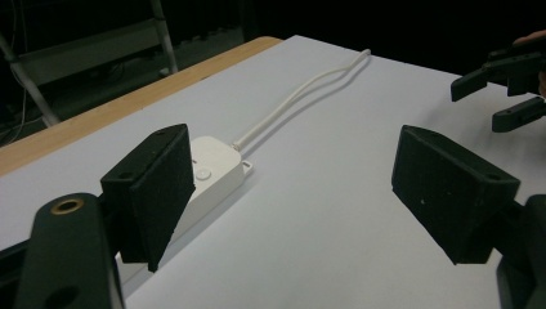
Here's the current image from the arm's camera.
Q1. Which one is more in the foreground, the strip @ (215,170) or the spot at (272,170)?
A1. the strip @ (215,170)

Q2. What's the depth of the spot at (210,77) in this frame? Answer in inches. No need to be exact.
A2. about 20 in

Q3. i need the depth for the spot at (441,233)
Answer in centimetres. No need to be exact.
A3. about 8 cm

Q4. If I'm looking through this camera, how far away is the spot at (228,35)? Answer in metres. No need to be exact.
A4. about 2.91 m

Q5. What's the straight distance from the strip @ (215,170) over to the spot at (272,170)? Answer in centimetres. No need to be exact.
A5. about 7 cm

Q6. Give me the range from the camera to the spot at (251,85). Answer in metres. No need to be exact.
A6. about 0.48 m

